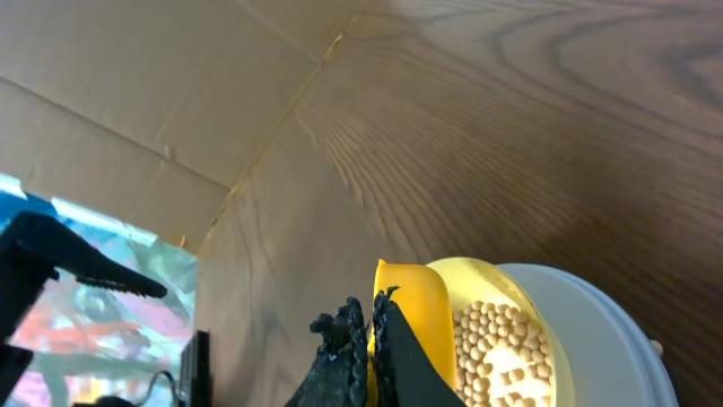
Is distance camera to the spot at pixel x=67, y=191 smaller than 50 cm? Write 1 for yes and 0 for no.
0

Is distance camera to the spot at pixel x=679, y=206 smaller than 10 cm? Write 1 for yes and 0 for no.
0

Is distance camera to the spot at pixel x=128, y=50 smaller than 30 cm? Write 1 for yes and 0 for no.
0

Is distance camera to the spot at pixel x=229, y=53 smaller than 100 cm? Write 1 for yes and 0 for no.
1

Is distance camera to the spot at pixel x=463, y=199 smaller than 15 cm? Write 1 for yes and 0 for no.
0

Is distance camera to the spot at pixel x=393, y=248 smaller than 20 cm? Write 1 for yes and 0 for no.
0

